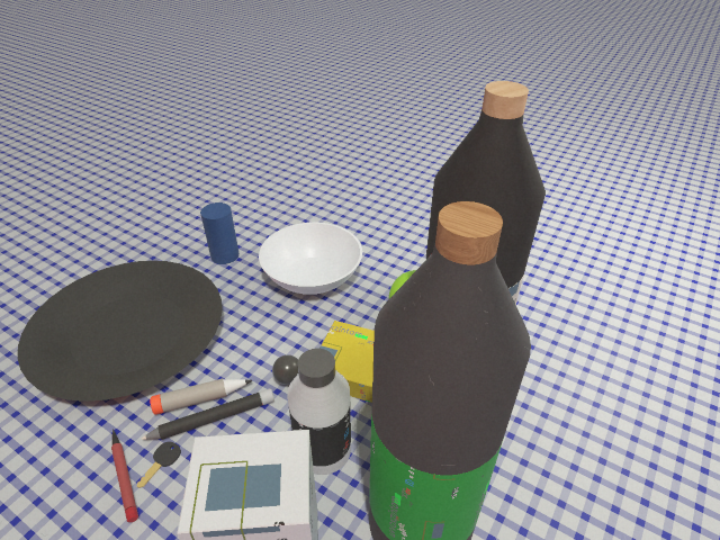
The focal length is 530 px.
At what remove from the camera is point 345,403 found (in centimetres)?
43.4

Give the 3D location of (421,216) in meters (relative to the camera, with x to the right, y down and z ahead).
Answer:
(0.093, -0.081, 0.798)

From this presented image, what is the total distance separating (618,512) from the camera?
1.489 ft

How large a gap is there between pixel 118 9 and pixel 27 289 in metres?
1.385

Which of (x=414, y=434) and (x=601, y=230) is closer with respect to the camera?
(x=414, y=434)

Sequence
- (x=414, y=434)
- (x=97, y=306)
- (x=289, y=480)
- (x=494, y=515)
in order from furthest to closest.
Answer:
(x=97, y=306) → (x=494, y=515) → (x=289, y=480) → (x=414, y=434)

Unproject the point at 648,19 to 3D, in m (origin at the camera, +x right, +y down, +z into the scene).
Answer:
(0.888, -0.770, 1.616)

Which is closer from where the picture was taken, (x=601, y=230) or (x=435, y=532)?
(x=435, y=532)

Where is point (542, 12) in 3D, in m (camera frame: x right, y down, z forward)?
(0.582, -0.819, 1.672)

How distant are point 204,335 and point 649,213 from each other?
2.217 ft

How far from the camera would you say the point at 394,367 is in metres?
0.277

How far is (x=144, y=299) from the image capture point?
65.0 cm

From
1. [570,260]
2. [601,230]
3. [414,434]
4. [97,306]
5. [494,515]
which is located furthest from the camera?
[601,230]

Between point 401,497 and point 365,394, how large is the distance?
189 millimetres

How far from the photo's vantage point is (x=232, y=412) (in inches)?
20.45

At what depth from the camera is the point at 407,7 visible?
5.646 ft

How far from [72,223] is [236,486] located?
0.600m

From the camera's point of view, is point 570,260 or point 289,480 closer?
point 289,480

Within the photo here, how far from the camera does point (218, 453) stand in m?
0.359

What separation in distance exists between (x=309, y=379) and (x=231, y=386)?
0.532 ft

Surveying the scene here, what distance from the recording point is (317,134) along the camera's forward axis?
1.010 meters

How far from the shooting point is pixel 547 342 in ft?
1.979

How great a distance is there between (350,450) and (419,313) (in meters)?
0.273
